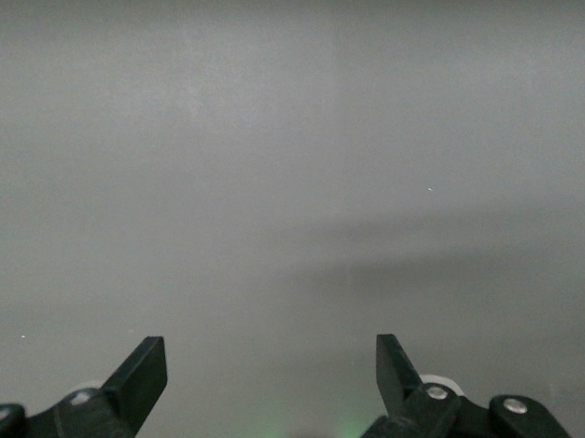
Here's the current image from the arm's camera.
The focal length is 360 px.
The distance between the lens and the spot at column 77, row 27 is 51.5 centimeters.
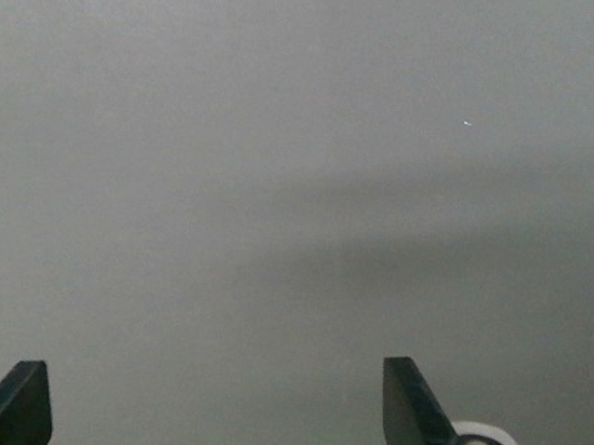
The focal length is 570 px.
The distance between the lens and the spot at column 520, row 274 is 63.0 centimeters.
